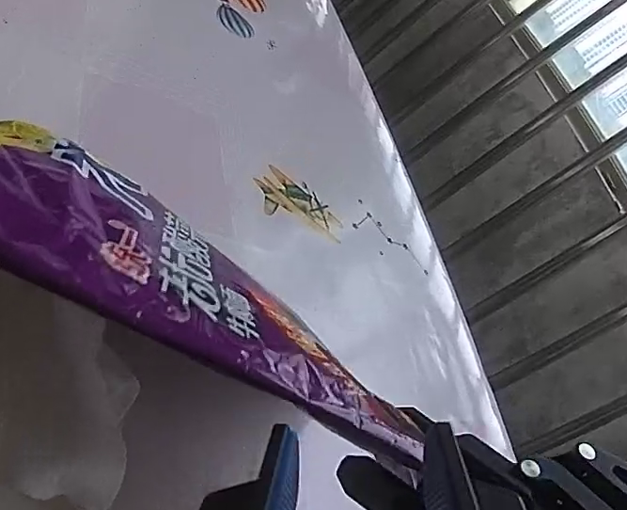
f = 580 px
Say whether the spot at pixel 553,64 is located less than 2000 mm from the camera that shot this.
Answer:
Yes.
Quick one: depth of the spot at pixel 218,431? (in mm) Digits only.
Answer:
227
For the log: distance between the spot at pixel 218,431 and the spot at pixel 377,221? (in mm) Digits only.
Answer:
266
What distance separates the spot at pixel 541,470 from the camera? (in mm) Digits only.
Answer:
145
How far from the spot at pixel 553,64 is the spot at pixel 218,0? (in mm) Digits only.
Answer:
934
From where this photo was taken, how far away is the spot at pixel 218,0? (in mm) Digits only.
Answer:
482
